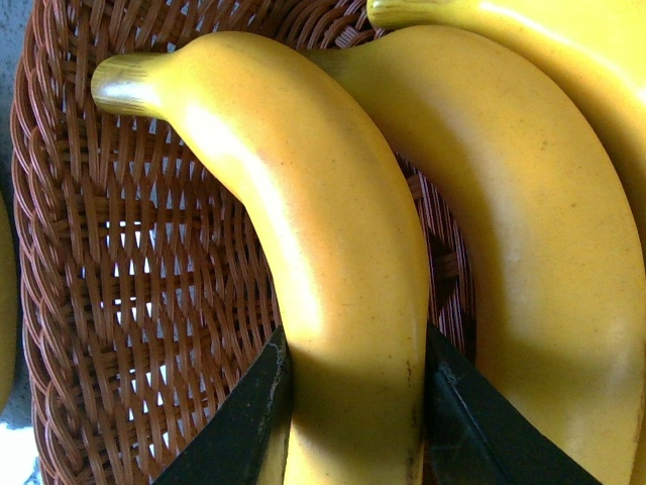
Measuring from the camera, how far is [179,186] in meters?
0.143

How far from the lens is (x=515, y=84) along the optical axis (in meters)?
0.090

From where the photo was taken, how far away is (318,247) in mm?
80

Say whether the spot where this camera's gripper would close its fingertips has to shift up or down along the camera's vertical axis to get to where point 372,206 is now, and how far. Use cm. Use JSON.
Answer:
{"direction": "up", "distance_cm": 3.1}

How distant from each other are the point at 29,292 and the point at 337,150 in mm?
101

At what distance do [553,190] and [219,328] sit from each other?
0.120 metres

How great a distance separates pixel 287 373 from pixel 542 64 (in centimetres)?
9.2

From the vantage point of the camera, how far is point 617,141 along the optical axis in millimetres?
91

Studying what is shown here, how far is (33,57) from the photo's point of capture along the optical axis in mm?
111

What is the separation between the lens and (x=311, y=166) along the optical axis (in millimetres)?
80

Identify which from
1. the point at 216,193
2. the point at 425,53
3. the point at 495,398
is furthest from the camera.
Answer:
the point at 216,193

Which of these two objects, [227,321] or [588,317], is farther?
[227,321]

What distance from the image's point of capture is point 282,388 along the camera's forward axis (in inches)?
3.05

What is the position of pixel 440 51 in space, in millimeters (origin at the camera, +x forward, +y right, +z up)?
(96, 28, 47)

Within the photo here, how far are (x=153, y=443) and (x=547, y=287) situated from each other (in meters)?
0.127

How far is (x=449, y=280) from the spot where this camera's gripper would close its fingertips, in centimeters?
4.6

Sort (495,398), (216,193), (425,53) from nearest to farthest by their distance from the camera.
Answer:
(495,398)
(425,53)
(216,193)

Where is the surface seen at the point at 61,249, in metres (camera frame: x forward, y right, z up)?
(0.116, -0.077, -0.001)

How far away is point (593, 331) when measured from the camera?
0.277 feet

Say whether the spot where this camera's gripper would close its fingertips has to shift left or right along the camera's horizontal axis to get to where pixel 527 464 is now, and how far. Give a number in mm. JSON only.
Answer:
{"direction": "right", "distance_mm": 22}

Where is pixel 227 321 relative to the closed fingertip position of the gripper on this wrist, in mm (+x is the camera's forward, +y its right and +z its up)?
(54, -44, -6)

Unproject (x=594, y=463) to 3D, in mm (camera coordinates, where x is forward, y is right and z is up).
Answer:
(86, 59, -47)

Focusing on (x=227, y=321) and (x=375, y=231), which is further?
(x=227, y=321)

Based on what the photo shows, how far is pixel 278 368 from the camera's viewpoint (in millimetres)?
80

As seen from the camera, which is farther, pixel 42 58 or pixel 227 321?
pixel 227 321

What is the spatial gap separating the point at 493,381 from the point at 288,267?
0.188 ft

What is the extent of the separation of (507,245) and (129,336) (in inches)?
4.58
